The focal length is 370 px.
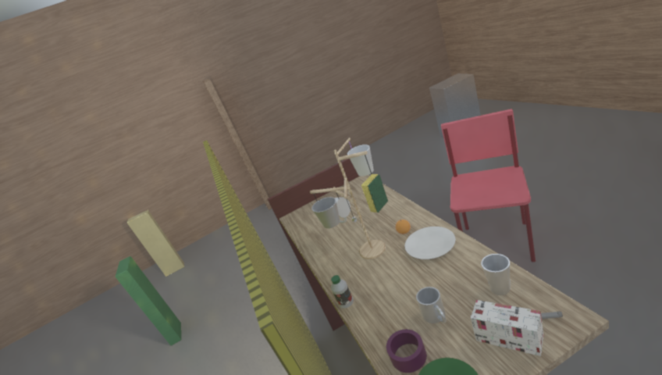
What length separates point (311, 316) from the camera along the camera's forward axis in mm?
2516

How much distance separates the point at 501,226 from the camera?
262.8 centimetres

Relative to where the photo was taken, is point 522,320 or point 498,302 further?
point 498,302

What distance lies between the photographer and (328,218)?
1.25 m

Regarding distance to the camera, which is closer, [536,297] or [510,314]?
[510,314]

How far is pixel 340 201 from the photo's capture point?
1.45 metres

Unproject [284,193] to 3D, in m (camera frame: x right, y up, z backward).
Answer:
(-0.242, -0.031, -1.919)

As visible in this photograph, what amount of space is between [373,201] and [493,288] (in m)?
0.44

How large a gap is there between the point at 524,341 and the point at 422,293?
29.1 cm

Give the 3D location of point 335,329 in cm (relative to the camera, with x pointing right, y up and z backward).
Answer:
(2.7, -89.9, -233.5)

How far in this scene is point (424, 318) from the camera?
108.2 centimetres

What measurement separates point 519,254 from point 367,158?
160.9cm

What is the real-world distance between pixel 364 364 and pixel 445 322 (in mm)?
1205

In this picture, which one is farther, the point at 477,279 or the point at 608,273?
the point at 608,273

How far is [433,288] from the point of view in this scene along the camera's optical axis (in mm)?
1078

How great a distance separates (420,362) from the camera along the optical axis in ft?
3.14

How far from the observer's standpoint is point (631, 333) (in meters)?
1.71

